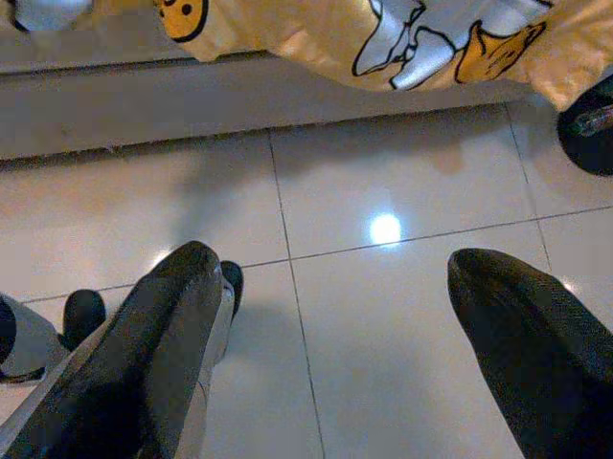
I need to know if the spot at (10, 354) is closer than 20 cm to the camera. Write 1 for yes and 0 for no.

0

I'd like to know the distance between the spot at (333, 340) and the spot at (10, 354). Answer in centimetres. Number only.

47.2

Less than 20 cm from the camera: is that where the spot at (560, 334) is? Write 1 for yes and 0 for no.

1

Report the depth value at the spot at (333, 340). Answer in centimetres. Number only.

69.8

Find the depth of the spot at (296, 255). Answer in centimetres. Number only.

71.5

